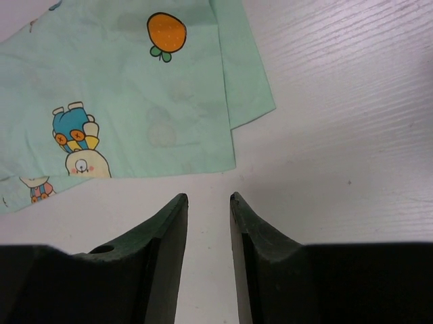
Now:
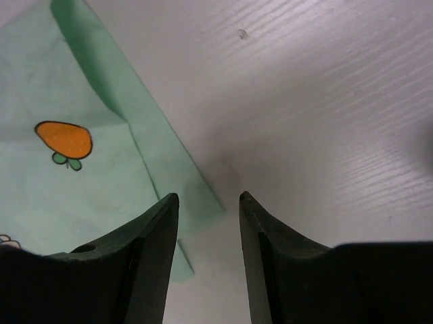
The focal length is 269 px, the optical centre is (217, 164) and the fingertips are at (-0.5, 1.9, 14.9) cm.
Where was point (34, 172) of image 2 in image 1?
[132, 61]
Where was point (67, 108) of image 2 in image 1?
[180, 1]
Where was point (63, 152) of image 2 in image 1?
[160, 46]
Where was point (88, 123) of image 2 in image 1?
[189, 20]
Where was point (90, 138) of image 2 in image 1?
[185, 34]
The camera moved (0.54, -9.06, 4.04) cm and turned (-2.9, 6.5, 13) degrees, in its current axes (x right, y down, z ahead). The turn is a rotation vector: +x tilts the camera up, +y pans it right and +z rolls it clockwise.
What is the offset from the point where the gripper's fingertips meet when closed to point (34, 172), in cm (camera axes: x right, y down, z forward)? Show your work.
Match in image 1: (132, 61)
Lens distortion: small
Corrected for the turn = (132, 61) rotated by (2.9, -6.5, -13) degrees = (71, 67)
Disparity in y = 67 − 172 = -105 px
Pixels from centre = 67 − 164 = -97 px
Depth = (focal length × move down − pixels from centre × move ahead) / disparity = (269 × (-9.06) − (-97) × 4.04) / (-105) = (-2437.14 − (-391.88)) / (-105) = -2045.26 / (-105) = 19.5 cm
Right of the camera ≈ -13.5 cm
Down from the camera ≈ 0.6 cm
From the fingertips = (right, down, depth) − fingertips = (-13.5, 0.6, 19.5) − (-0.5, 1.9, 14.9) = (-13.0, -1.3, 4.6) cm
Between the fingers? no
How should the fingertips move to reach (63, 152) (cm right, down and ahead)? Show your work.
Match in image 1: (160, 46)
Lens distortion: small
Corrected for the turn = (160, 46) rotated by (2.9, -6.5, -13) degrees = (97, 45)
Disparity in y = 45 − 152 = -107 px
Pixels from centre = 45 − 164 = -119 px
Depth = (focal length × move down − pixels from centre × move ahead) / disparity = (269 × (-9.06) − (-119) × 4.04) / (-107) = (-2437.14 − (-480.76)) / (-107) = -1956.38 / (-107) = 18.3 cm
Right of the camera = (x − centre x) × depth / focal length = (63 − 217) × 18.3 / 269 = -10.5 cm
Down from the camera = (y − centre y) × depth / focal length = (152 − 164) × 18.3 / 269 = -0.8 cm
From the fingertips = (right, down, depth) − fingertips = (-10.5, -0.8, 18.3) − (-0.5, 1.9, 14.9) = (-10.0, -2.7, 3.4) cm
Between the fingers? no
